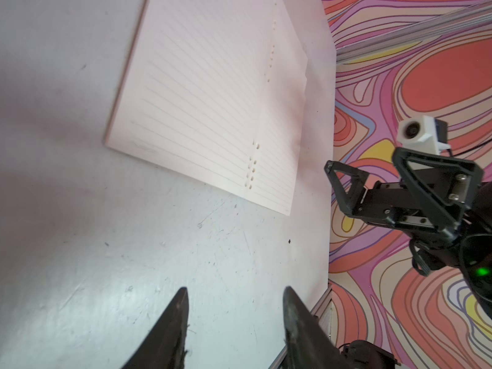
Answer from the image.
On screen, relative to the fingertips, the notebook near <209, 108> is higher.
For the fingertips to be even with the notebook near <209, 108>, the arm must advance 13.1 centimetres.
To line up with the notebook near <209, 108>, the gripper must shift left.
